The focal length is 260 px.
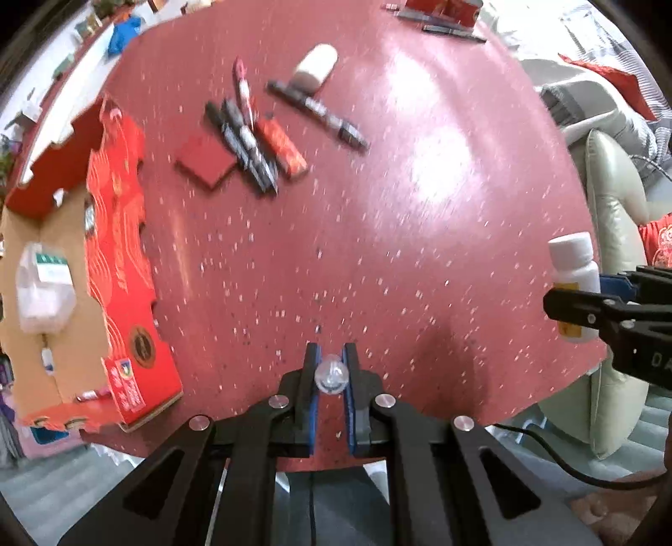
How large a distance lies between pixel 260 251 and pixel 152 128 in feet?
0.874

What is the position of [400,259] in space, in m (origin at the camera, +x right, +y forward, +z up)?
(0.078, 0.270, 0.029)

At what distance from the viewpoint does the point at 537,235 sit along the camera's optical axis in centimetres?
27.8

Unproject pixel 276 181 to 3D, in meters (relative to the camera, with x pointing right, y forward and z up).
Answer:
(-0.055, 0.262, 0.115)

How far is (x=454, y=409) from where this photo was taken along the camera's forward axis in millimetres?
264

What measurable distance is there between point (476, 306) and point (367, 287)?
0.452 feet

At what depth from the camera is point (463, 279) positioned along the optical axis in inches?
10.73

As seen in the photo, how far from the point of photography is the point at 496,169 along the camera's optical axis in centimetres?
27.9

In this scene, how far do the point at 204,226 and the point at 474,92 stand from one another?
17.92 inches

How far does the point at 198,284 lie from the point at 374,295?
7.44 inches

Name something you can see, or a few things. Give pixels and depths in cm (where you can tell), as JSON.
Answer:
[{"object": "silver pen", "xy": [332, 375], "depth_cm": 8.3}, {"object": "open red box", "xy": [122, 261]}]

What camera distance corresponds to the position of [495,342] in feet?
0.894

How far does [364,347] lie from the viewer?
0.265 metres

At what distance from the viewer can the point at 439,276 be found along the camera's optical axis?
0.890 ft

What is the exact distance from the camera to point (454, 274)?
272mm
